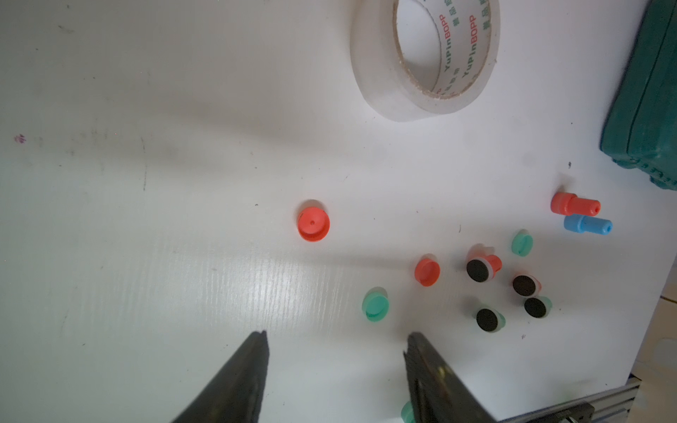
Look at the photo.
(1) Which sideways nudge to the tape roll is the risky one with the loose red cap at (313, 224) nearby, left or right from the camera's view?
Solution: left
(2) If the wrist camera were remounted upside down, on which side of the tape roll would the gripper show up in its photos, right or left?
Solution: right
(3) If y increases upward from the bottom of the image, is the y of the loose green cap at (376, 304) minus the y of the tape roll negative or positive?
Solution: negative
